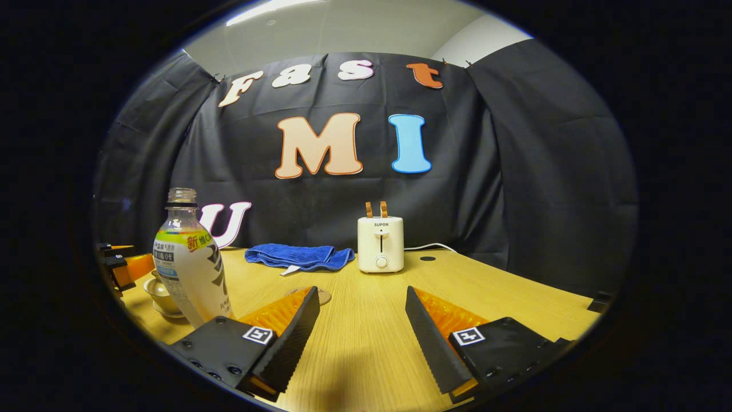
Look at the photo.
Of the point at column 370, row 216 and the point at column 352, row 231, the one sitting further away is the point at column 352, row 231.
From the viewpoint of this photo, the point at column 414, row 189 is 79 cm away.
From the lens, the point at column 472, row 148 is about 78 cm away.
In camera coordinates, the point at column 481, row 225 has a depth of 82 cm.
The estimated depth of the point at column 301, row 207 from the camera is 80 cm.
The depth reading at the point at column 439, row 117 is 78 cm.
